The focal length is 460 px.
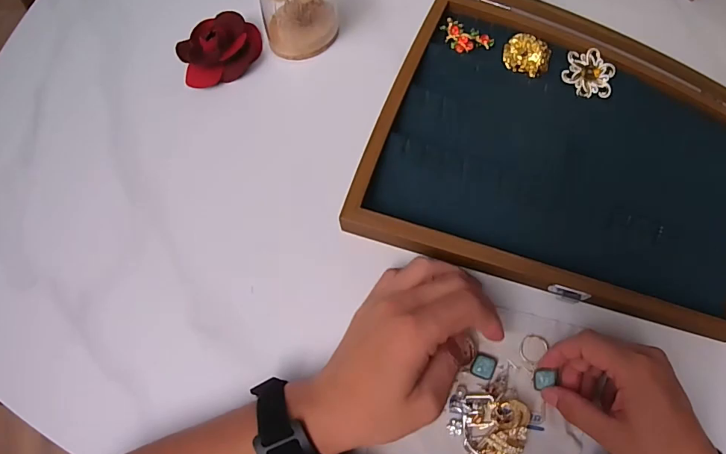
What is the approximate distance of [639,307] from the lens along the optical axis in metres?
0.304

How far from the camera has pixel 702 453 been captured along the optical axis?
216 mm

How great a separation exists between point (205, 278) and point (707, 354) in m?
0.432

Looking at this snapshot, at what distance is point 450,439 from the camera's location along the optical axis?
301 millimetres

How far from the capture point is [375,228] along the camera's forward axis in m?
0.333

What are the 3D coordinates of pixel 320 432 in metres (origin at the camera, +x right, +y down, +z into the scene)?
(-0.032, 0.121, 0.262)

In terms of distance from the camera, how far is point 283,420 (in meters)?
0.264

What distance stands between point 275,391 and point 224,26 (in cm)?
31.1

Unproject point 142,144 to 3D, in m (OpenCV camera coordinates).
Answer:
(-0.216, -0.079, 0.398)

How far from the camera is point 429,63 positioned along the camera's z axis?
37.6 centimetres

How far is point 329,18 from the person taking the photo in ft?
1.310

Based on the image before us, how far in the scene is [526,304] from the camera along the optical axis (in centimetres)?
33.1

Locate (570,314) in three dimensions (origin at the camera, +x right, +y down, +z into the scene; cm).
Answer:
(15.9, 6.8, 32.6)

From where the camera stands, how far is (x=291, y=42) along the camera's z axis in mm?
398
